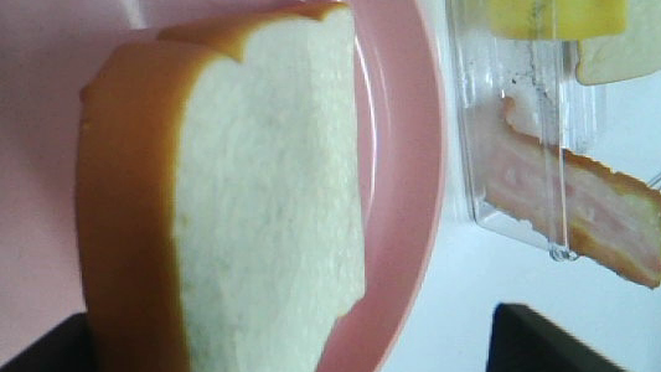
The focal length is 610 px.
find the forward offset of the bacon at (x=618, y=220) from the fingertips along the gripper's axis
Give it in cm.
Approx. 11.7 centimetres.
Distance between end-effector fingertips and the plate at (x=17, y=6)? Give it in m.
Approx. 0.114 metres.
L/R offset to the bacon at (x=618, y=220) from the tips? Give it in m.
0.128 metres right.
